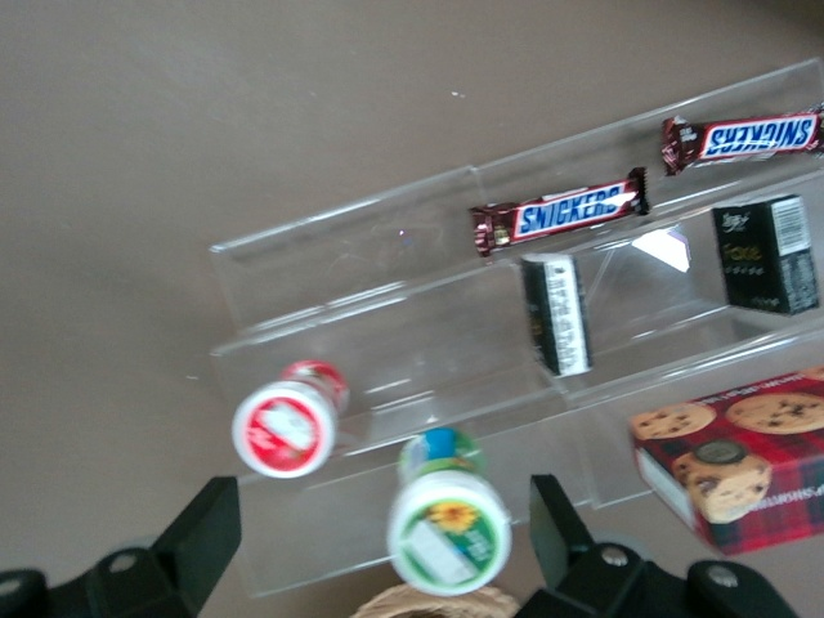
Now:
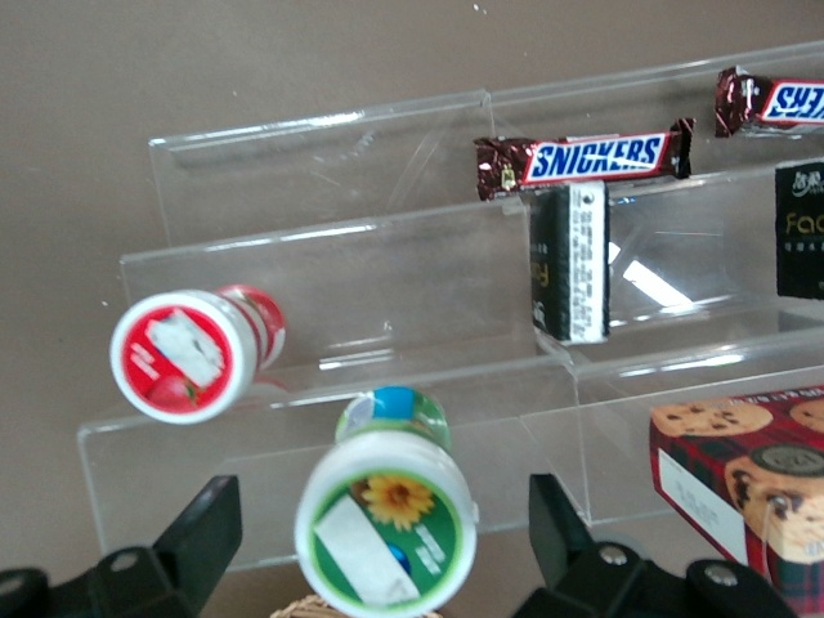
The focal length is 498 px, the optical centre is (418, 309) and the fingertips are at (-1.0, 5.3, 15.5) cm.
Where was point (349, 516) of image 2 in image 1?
[425, 531]
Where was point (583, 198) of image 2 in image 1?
[555, 270]
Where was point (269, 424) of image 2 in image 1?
[349, 465]
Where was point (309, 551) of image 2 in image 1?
[402, 556]
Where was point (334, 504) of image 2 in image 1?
[413, 524]
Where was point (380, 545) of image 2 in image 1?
[446, 546]
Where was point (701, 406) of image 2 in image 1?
[665, 412]
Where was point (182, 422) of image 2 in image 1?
[293, 476]
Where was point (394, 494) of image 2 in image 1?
[451, 514]
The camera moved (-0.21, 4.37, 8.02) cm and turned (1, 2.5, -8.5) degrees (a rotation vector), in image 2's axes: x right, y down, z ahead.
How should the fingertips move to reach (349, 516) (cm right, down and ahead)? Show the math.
Same point in image 1: (425, 531)
Lens distortion: small
Corrected for the turn = (425, 531) rotated by (-1, -2.5, 8.5) degrees = (369, 539)
Shift in y = 539 - 516 = 23 px
Pixels from centre = 539 - 309 = 230 px
Depth = (focal length * move down - pixels from centre * move ahead) / shift = (498 * 4.37 - 230 * 8.02) / 23 = (2176.26 - 1844.6) / 23 = 331.66 / 23 = 14.4 cm
Right of the camera = (x - centre x) * depth / focal length = (349 - 418) * 14.4 / 498 = -2.0 cm
Down from the camera = (y - centre y) * depth / focal length = (516 - 309) * 14.4 / 498 = 6.0 cm
From the fingertips = (right, down, depth) - fingertips = (-2.0, 6.0, 14.4) - (-1.0, 5.3, 15.5) = (-1.0, 0.7, -1.1) cm
If I closed now, would that point be between the fingertips? yes
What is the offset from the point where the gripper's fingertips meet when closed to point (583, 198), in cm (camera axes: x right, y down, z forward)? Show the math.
Same point in image 1: (555, 270)
Lens distortion: small
Corrected for the turn = (555, 270) rotated by (-1, -2.5, 8.5) degrees = (535, 298)
Shift in y = 298 - 198 = 100 px
Pixels from centre = 298 - 309 = -11 px
Depth = (focal length * move down - pixels from centre * move ahead) / shift = (498 * 4.37 - (-11) * 8.02) / 100 = (2176.26 - (-88.22)) / 100 = 2264.48 / 100 = 22.6 cm
Right of the camera = (x - centre x) * depth / focal length = (583 - 418) * 22.6 / 498 = 7.5 cm
Down from the camera = (y - centre y) * depth / focal length = (198 - 309) * 22.6 / 498 = -5.0 cm
From the fingertips = (right, down, depth) - fingertips = (7.5, -5.0, 22.6) - (-1.0, 5.3, 15.5) = (8.5, -10.3, 7.1) cm
If I closed now, would that point be between the fingertips? no
